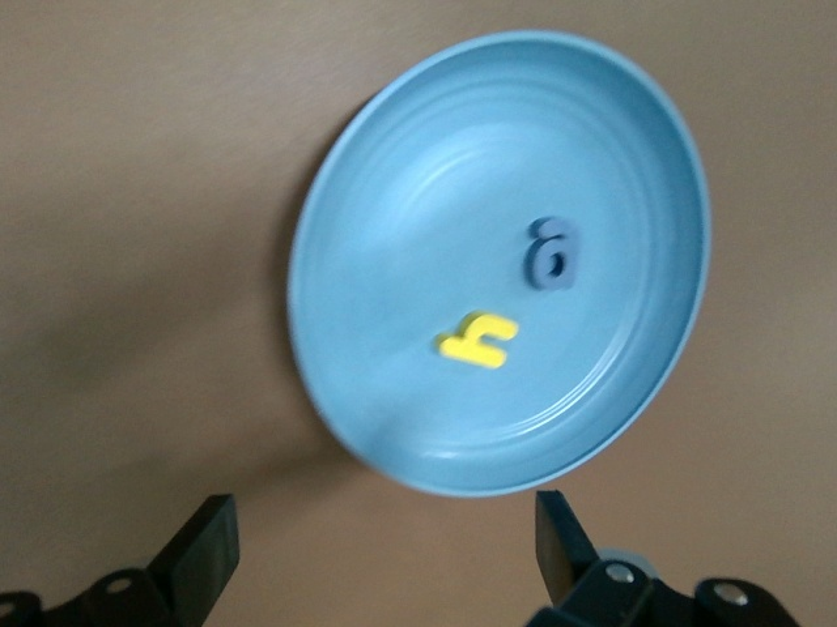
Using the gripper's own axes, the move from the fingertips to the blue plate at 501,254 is 4.7 centimetres right, 7.9 centimetres up and 7.2 centimetres forward.
